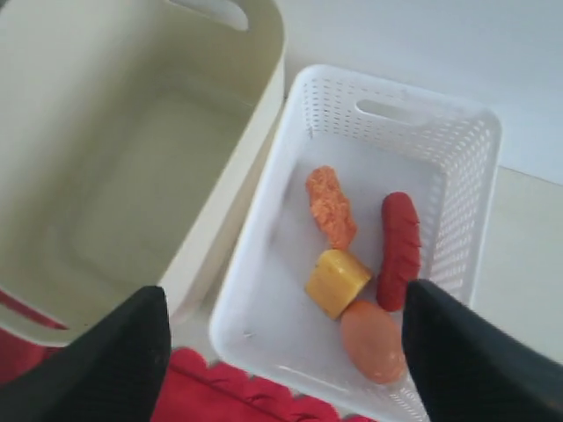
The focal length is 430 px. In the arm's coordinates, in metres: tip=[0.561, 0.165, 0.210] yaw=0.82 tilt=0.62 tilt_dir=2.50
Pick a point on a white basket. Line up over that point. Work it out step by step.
White basket: at (283, 294)
Going straight down, the gripper lands at: (297, 311)
Gap right in the image ≈ -0.011 m
Gap up in the image ≈ 0.013 m
Image right, in the arm's axes = (cos(yaw), sin(yaw)) = (cos(0.82), sin(0.82)) = (0.682, 0.731)
Image up, in the arm's axes = (-sin(yaw), cos(yaw)) = (-0.731, 0.682)
Move = gap right × image right + gap up × image up = -0.011 × (0.682, 0.731) + 0.013 × (-0.731, 0.682) = (-0.017, 0.001) m
Goal = tip + move = (0.561, 0.165) + (-0.017, 0.001) = (0.544, 0.166) m
Length of the move = √((-0.017)² + 0.001²) = 0.017 m
Lined up to begin with (within 0.02 m)? 0.017 < 0.02, so yes
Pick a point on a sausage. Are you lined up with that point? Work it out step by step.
Sausage: at (400, 247)
Going straight down, the gripper lands at: (297, 311)
Gap right in the image ≈ 0.080 m
Gap up in the image ≈ 0.050 m
Image right, in the arm's axes = (cos(yaw), sin(yaw)) = (cos(0.82), sin(0.82)) = (0.682, 0.731)
Image up, in the arm's axes = (-sin(yaw), cos(yaw)) = (-0.731, 0.682)
Move = gap right × image right + gap up × image up = 0.080 × (0.682, 0.731) + 0.050 × (-0.731, 0.682) = (0.018, 0.093) m
Goal = tip + move = (0.561, 0.165) + (0.018, 0.093) = (0.579, 0.258) m
Length of the move = √(0.018² + 0.093²) = 0.095 m
Lined up (within 0.02 m)? 0.095 ≥ 0.02, so no
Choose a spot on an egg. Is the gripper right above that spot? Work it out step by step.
Egg: at (374, 341)
Going straight down, the gripper lands at: (297, 311)
Gap right in the image ≈ 0.055 m
Gap up in the image ≈ -0.019 m
Image right, in the arm's axes = (cos(yaw), sin(yaw)) = (cos(0.82), sin(0.82)) = (0.682, 0.731)
Image up, in the arm's axes = (-sin(yaw), cos(yaw)) = (-0.731, 0.682)
Move = gap right × image right + gap up × image up = 0.055 × (0.682, 0.731) + (-0.019) × (-0.731, 0.682) = (0.051, 0.027) m
Goal = tip + move = (0.561, 0.165) + (0.051, 0.027) = (0.612, 0.192) m
Length of the move = √(0.051² + 0.027²) = 0.058 m
Lined up (within 0.02 m)? 0.058 ≥ 0.02, so no
